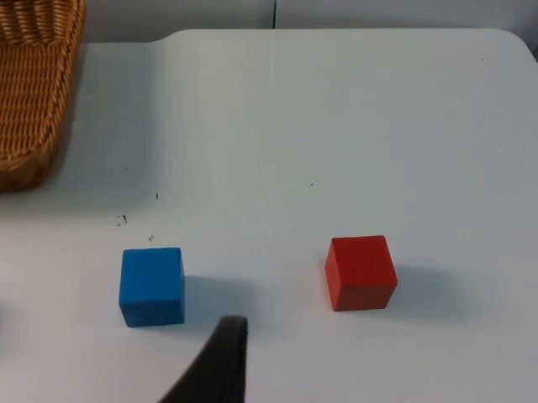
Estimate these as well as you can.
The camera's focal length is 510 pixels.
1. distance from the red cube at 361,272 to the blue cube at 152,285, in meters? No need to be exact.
0.17 m
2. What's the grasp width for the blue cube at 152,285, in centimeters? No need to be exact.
5 cm
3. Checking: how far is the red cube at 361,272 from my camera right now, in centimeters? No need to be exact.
43 cm
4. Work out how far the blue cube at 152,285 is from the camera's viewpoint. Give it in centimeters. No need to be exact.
42 cm
